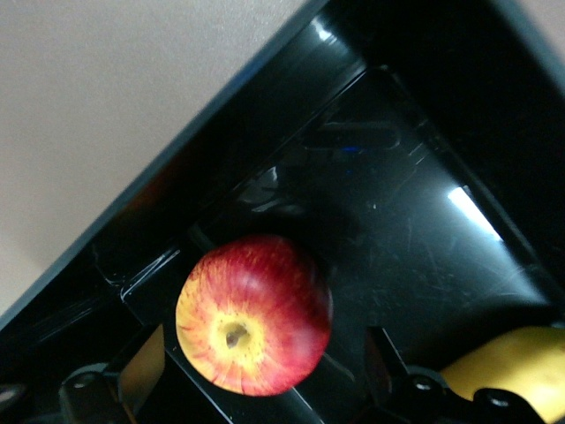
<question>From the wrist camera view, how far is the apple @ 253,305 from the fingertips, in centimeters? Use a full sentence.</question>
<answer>The distance separating the apple @ 253,305 from the fingertips is 3.6 centimeters.</answer>
